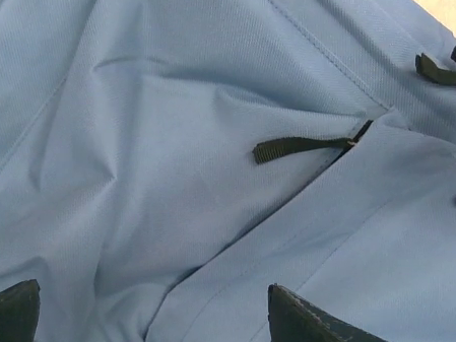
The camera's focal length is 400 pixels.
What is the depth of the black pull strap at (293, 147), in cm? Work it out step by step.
True span: about 5.2 cm
Edge pixels: (254, 155), (363, 134)
Span in pixels = sqrt((363 - 254)^2 + (155 - 134)^2) = 111 px
Depth = focal length * true span / span in pixels = 400 * 5.2 / 111 = 18.7 cm
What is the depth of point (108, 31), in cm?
18.4
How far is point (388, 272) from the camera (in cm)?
23.9
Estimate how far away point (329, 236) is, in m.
0.229
